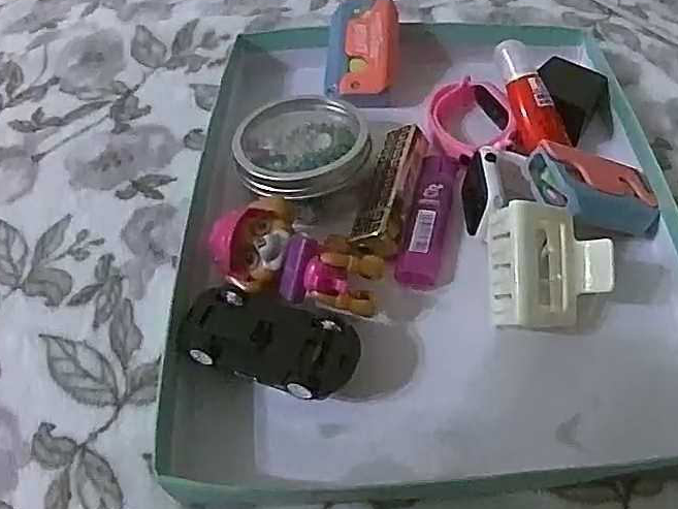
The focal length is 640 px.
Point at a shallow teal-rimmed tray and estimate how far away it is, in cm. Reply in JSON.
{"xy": [455, 404], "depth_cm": 25.7}
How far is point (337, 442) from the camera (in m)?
0.247
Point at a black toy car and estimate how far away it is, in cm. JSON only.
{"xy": [307, 352], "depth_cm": 24.2}
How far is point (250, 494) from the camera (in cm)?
21.8
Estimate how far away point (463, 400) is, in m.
0.258
